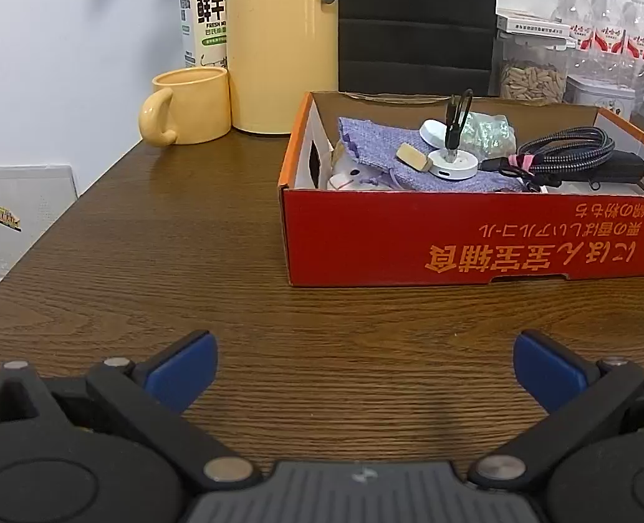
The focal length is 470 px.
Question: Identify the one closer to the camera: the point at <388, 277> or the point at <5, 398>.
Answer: The point at <5, 398>.

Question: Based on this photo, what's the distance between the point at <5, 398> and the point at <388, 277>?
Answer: 24.4 centimetres.

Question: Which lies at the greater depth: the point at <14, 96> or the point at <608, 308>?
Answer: The point at <14, 96>.

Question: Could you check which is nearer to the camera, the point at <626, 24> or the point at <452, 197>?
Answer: The point at <452, 197>.

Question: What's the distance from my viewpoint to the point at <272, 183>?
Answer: 44.0 centimetres.

